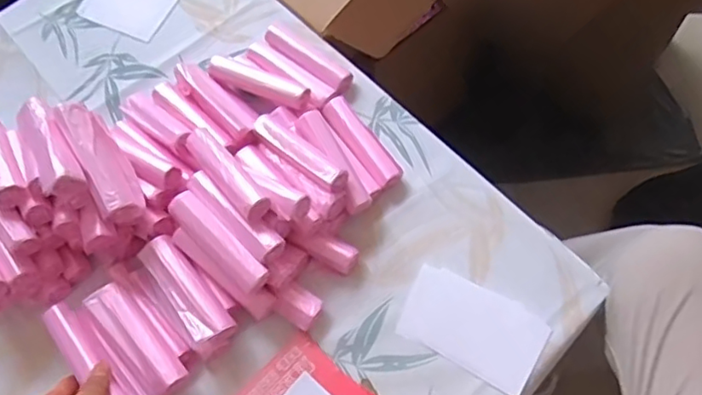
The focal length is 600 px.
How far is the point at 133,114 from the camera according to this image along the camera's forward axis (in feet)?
2.197

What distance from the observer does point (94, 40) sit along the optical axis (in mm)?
781

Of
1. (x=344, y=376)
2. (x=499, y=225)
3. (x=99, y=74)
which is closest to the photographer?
(x=344, y=376)

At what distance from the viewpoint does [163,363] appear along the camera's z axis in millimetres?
562

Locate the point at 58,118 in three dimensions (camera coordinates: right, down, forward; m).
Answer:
(-0.286, -0.077, 0.590)

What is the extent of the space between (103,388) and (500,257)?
402mm

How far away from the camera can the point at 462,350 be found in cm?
59.9

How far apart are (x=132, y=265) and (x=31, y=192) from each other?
0.388ft

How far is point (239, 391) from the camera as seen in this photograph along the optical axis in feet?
1.929

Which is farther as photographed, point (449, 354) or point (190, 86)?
point (190, 86)

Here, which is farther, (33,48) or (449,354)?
(33,48)

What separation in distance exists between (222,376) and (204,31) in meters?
0.433

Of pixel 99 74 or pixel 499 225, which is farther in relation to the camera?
pixel 99 74

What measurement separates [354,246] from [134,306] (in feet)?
0.755

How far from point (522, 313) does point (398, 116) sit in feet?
0.867

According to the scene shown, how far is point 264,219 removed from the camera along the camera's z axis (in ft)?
1.956

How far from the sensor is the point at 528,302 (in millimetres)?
612

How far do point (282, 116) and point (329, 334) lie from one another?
0.243 meters

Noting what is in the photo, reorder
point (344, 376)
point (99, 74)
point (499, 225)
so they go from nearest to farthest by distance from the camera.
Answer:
point (344, 376) < point (499, 225) < point (99, 74)

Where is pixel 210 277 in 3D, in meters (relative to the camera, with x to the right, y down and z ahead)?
(-0.141, 0.081, 0.607)

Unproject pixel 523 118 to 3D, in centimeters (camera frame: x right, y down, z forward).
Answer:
(28.3, -12.9, 98.9)

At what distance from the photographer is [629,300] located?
0.579m

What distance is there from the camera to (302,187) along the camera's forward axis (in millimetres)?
624
